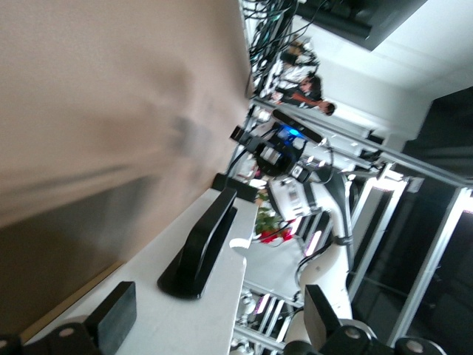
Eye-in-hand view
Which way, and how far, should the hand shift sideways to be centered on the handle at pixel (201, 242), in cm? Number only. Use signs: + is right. -1.7
